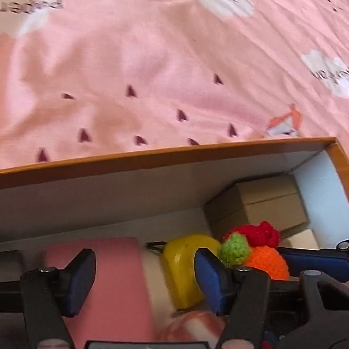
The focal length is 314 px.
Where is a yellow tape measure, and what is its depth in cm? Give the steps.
Position in the image: (185, 270)
Opposite edges: (174, 305), (195, 234)
Size in the image = √((195 - 174)² + (305 - 234)²) = 74 px
Actual size ≈ 5.7 cm
Depth = focal length · actual size / size in the image = 314 · 5.7 / 74 = 24.2 cm
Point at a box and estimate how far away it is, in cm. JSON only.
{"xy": [83, 162], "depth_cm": 12.9}
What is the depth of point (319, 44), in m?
0.51
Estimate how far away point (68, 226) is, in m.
0.20
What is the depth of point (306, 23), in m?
0.54
